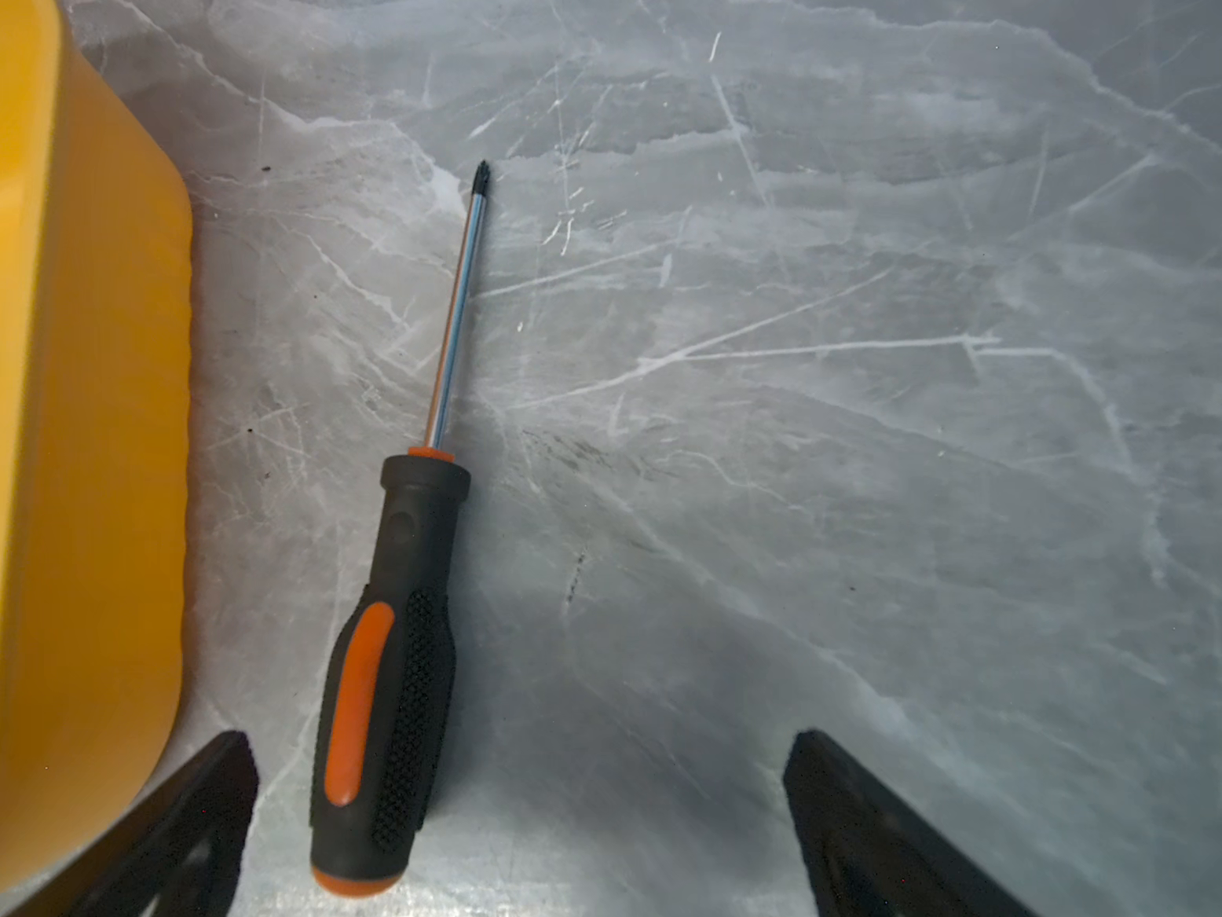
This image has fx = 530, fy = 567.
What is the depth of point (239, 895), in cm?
14.5
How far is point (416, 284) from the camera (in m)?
0.181
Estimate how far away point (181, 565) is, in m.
0.161
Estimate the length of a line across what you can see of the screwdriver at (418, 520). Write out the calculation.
True span ≈ 20.0 cm
Edges: (348, 896), (486, 164)
Span in pixels = √((486 - 348)² + (896 - 164)²) = 745 px
